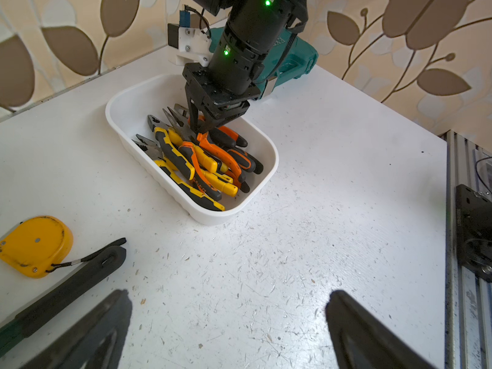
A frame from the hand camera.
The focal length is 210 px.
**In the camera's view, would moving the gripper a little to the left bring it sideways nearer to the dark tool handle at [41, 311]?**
Yes.

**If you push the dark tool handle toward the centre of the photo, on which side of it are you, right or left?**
Left.

